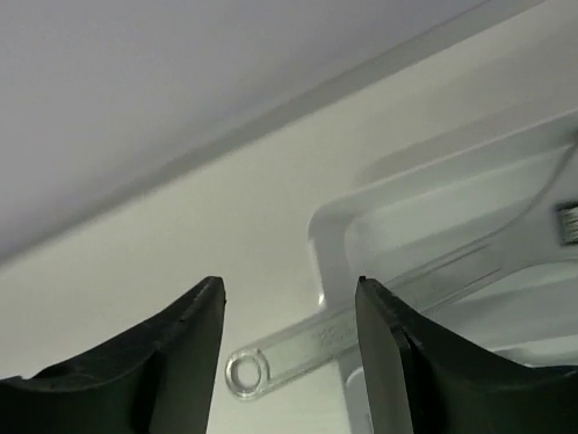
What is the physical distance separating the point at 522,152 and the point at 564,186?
0.026 metres

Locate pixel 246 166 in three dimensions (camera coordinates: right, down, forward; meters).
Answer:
(-0.031, -0.037, 0.337)

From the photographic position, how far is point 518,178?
0.235 m

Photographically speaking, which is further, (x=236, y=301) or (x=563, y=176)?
(x=236, y=301)

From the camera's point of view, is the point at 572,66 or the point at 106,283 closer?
the point at 572,66

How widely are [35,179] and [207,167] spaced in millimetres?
168

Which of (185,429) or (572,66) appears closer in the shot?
(185,429)

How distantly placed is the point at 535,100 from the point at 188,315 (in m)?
0.217

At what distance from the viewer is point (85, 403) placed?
53mm

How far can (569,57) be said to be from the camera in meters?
0.232

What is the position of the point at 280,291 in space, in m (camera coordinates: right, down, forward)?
(-0.006, 0.050, 0.305)

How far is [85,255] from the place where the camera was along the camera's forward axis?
16.86 inches

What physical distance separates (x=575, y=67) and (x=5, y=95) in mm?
321

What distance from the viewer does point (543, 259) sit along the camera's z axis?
22.4 cm

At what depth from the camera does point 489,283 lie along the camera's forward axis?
0.234 meters

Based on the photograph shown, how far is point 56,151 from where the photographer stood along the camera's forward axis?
0.357 meters

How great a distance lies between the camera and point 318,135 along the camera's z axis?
307 mm

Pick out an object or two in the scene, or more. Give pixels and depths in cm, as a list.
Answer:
- adjustable wrench (461, 269): 24.3 cm
